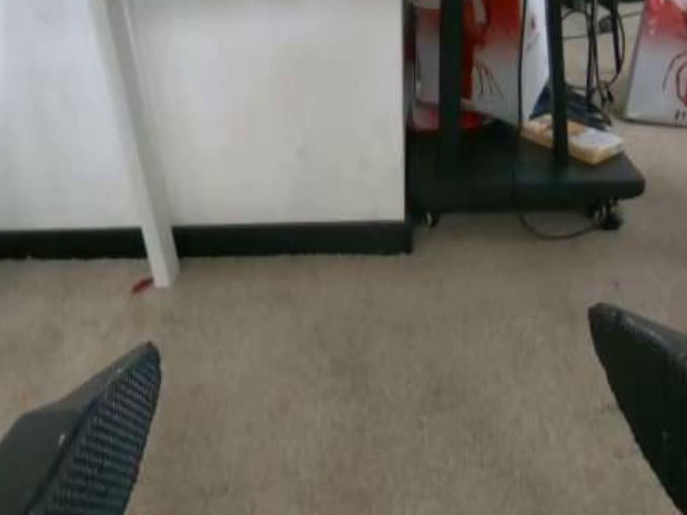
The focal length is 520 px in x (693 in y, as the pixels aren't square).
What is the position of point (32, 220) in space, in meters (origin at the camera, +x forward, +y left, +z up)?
(0.988, 0.598, 0.053)

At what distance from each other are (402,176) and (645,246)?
1.406 ft

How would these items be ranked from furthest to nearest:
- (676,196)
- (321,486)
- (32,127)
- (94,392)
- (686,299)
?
(676,196) > (32,127) > (686,299) > (321,486) > (94,392)

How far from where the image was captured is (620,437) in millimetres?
594

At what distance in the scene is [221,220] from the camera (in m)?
0.952

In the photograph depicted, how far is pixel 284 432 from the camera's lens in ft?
2.076

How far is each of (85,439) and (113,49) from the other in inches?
30.54

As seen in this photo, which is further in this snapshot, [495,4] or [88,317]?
[495,4]

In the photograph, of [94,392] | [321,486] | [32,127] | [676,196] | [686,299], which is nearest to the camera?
[94,392]

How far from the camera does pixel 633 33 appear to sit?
2.215 m

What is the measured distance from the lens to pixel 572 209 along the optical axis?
3.349 feet

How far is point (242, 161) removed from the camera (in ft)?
2.977

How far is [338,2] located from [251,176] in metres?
0.264

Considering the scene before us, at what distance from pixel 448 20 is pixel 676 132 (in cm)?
74.4

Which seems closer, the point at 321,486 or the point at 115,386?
the point at 115,386

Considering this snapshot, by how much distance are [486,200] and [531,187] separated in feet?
0.256

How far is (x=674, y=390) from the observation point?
90 millimetres

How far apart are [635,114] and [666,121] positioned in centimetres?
7.0

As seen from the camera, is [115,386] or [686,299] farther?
[686,299]

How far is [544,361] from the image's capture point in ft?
2.294

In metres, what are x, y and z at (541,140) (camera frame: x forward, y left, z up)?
(1.067, -0.399, 0.174)

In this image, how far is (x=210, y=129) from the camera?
89.1 cm

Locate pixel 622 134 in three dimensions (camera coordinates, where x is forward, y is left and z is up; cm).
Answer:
(130.2, -68.5, 22.3)
